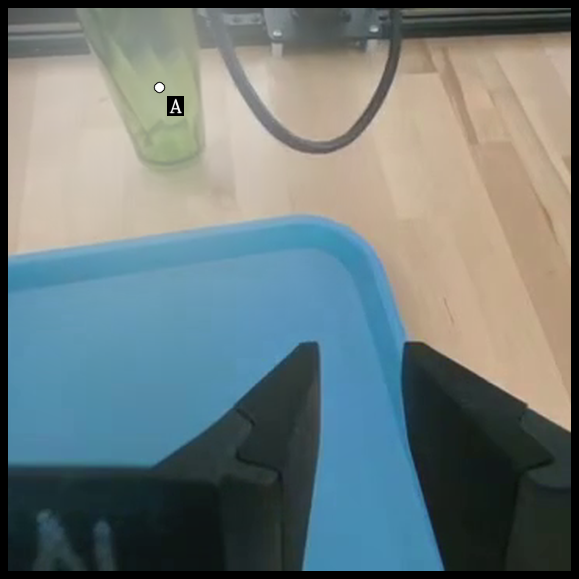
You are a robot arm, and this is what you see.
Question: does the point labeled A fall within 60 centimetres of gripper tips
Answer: yes

